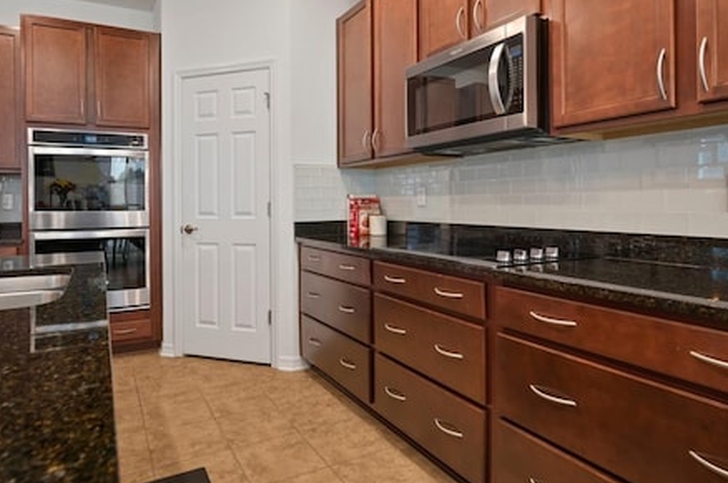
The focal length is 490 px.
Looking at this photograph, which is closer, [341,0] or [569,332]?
[569,332]

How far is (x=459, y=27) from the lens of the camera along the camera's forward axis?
2.20 meters

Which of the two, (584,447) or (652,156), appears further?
(652,156)

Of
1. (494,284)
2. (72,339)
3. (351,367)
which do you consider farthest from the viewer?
(351,367)

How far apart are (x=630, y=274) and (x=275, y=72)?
2468 millimetres

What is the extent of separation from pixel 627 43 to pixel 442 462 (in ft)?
5.45

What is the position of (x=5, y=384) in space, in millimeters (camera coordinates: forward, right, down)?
(589, -441, 174)

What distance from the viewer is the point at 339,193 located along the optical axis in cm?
341

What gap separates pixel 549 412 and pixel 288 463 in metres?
1.15

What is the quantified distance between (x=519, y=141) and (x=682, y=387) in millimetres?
1152

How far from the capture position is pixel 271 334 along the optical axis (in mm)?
3329

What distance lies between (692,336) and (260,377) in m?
2.50

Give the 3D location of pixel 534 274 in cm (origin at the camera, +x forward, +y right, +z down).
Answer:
(156, 52, 10)

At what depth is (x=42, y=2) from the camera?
3594 millimetres

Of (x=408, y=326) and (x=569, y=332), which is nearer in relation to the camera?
(x=569, y=332)

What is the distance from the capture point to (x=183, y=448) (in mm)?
2242

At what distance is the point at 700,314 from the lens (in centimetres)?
116

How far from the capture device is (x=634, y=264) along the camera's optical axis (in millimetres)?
1801

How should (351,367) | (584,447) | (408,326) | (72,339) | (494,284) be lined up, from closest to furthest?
(72,339) < (584,447) < (494,284) < (408,326) < (351,367)

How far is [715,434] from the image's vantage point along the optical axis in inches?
45.7

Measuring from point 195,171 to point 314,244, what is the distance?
1107 mm

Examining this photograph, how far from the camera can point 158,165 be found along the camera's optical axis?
3524mm

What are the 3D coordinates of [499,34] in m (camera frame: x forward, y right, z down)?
(1.89, 0.53, -0.82)
